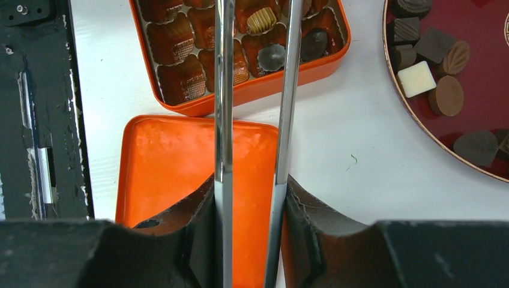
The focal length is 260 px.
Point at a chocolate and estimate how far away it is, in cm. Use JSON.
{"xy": [446, 98], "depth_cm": 23.6}
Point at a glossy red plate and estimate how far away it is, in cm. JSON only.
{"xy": [470, 19], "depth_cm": 24.9}
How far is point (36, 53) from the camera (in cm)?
32.2
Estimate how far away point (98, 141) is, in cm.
31.0
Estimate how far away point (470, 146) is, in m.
0.232
